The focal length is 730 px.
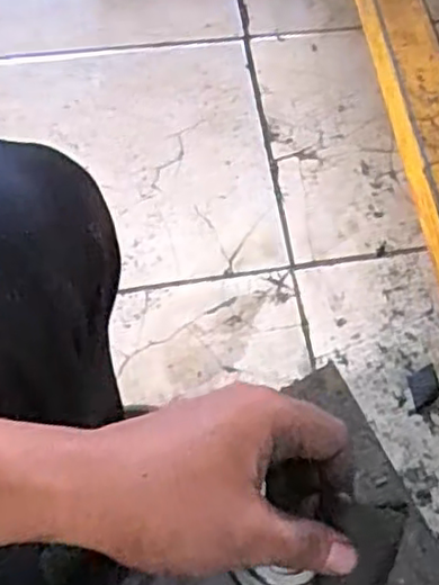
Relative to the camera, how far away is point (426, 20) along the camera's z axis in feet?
2.67

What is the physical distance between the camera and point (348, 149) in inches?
37.52

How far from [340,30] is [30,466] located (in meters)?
0.86

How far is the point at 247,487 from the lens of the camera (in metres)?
0.33

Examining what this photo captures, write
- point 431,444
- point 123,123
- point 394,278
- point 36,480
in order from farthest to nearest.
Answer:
point 123,123 → point 394,278 → point 431,444 → point 36,480

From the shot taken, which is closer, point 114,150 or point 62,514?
point 62,514

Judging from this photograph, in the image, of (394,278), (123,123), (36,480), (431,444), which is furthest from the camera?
(123,123)

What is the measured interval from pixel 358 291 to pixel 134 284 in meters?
0.27

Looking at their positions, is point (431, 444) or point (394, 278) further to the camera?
point (394, 278)

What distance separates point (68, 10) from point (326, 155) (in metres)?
0.46

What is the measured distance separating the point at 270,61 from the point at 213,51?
0.276ft

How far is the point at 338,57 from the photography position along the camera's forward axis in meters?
0.98

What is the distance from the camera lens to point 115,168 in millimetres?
945

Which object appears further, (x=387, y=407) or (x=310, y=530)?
(x=387, y=407)

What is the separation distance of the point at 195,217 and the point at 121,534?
625mm

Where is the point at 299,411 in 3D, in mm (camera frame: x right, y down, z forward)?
(38, 54, 349)

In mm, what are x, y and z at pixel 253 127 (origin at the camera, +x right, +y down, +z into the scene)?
(45, -222, 964)

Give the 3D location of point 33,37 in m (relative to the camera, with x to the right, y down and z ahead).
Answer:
(-0.269, -0.369, 1.051)

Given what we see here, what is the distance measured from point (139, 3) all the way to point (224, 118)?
0.23 meters

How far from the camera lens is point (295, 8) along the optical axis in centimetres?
103.7

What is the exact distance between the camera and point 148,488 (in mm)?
325

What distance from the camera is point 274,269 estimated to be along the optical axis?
2.904 ft

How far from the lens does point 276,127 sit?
963 mm
